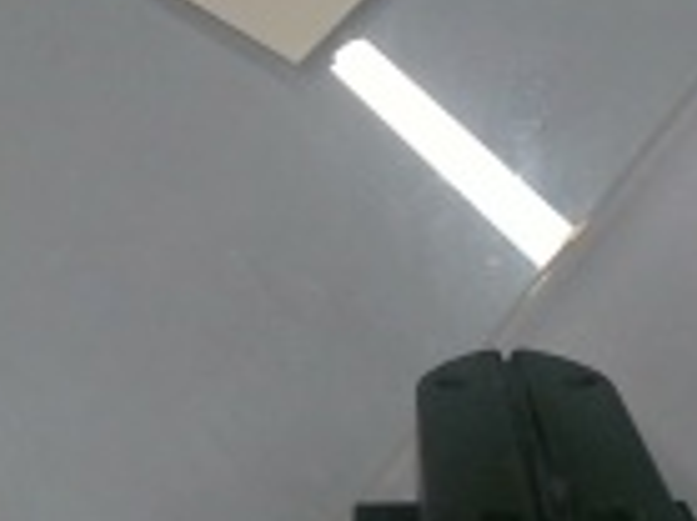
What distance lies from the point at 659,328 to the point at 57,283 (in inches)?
3.13

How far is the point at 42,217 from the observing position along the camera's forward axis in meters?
0.155

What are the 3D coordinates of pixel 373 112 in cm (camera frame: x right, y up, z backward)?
(0.4, 2.1, -15.7)

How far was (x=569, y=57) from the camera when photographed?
158mm

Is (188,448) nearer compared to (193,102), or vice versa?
(188,448)

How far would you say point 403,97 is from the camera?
158 mm

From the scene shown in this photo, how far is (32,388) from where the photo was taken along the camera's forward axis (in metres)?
0.142

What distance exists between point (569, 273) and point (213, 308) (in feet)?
0.153

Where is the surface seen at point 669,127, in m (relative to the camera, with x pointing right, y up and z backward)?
(0.044, 0.018, -0.150)

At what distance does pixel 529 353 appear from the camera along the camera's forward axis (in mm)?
125

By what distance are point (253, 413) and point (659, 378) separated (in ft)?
0.166

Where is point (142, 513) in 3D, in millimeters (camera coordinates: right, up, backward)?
(-25, -31, -131)

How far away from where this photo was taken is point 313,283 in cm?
14.5

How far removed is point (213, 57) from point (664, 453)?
0.087 m

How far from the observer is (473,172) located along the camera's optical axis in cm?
15.0

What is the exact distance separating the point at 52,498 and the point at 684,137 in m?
0.095

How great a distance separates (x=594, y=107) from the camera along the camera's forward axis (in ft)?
0.502

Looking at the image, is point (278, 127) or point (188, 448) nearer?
point (188, 448)

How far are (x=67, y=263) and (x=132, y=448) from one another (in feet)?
0.096

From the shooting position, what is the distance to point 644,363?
0.437 feet
